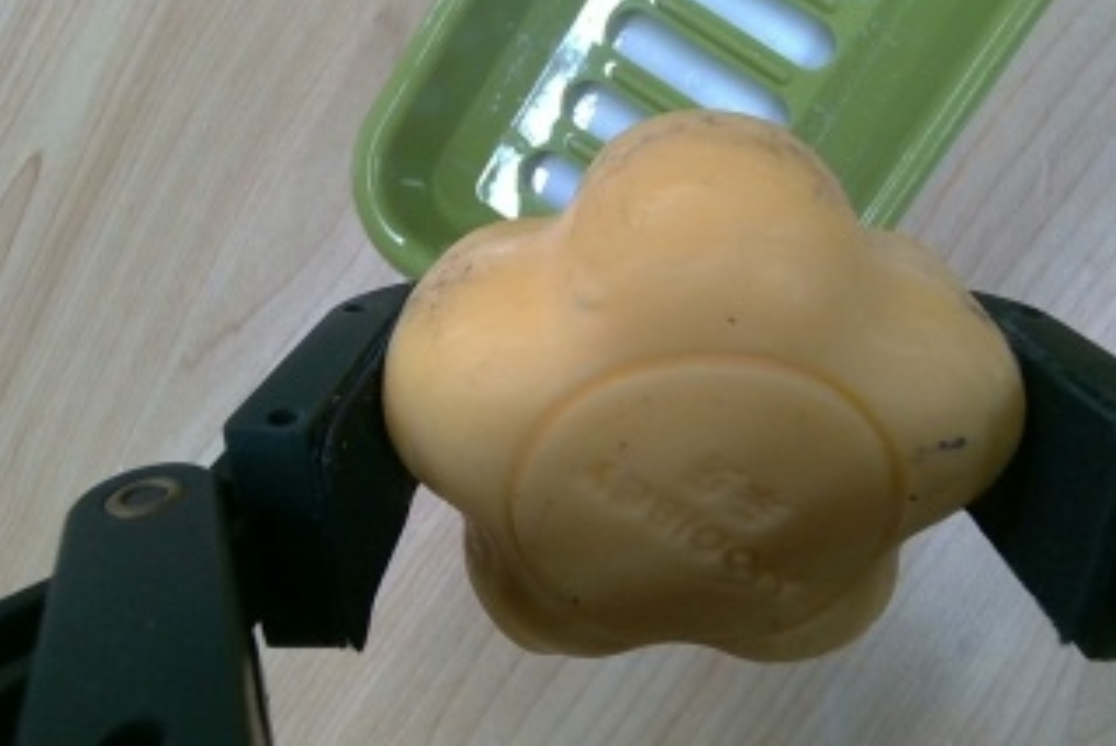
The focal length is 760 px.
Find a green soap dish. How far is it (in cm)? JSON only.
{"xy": [820, 19], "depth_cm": 15.8}
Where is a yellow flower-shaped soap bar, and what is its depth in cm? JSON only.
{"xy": [708, 394], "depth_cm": 5.8}
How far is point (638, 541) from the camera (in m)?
0.064
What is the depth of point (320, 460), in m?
0.066
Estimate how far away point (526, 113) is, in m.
0.162
